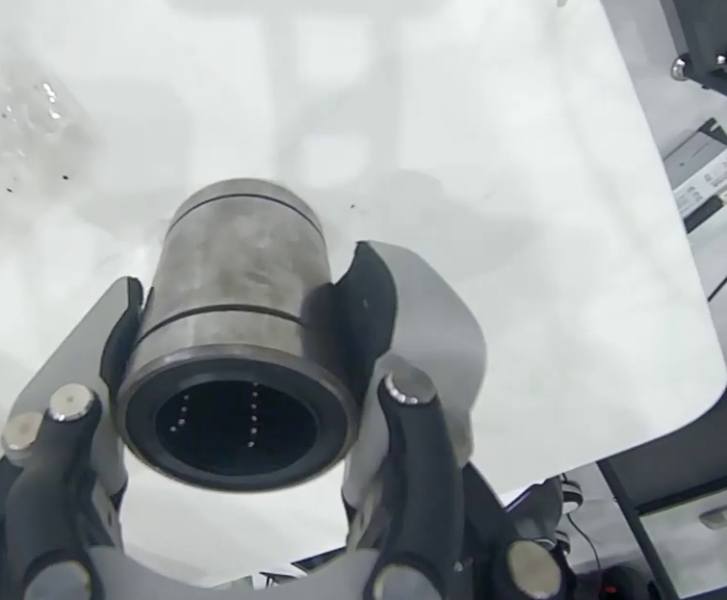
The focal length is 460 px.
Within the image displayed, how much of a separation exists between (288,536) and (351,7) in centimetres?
28.3

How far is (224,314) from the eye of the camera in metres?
0.088

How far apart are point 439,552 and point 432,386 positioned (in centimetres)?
3.1

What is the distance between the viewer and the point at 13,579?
0.176 feet

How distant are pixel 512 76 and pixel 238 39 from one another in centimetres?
7.0

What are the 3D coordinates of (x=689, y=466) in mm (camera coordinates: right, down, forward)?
(788, 408, 1288)

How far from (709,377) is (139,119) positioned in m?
0.245

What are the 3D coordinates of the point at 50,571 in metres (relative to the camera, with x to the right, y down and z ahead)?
(-0.040, 0.036, 0.051)

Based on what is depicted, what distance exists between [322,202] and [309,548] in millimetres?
248

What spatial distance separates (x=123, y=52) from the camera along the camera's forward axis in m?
0.102

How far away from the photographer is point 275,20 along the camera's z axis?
10.5 cm

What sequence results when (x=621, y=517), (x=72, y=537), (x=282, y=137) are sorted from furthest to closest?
(x=621, y=517) > (x=282, y=137) > (x=72, y=537)

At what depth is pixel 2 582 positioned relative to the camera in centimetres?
5.7

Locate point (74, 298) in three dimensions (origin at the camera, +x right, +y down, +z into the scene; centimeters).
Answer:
(-10.5, 0.0, 14.8)

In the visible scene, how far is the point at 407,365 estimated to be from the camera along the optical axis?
0.312 feet

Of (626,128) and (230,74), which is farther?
(626,128)

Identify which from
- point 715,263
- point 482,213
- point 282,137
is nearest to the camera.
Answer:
point 282,137

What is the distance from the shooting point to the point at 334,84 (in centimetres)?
11.7

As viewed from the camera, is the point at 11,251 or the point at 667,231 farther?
the point at 667,231

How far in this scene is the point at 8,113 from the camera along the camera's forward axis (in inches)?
4.11

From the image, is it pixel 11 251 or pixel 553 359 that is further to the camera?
pixel 553 359

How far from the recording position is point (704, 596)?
0.938 metres
